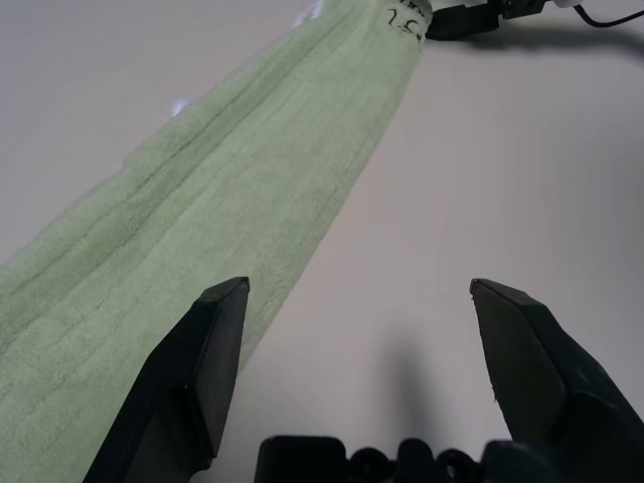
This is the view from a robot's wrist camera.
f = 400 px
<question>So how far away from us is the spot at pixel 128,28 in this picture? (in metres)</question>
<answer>about 0.339 m</answer>
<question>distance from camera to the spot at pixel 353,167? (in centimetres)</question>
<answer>about 23.7 cm</answer>
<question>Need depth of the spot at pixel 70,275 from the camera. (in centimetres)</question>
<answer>about 17.4 cm</answer>
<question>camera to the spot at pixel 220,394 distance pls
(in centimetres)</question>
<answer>about 9.2 cm</answer>
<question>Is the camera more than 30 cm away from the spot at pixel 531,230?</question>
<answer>no</answer>
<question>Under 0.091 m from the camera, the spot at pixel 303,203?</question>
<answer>no</answer>
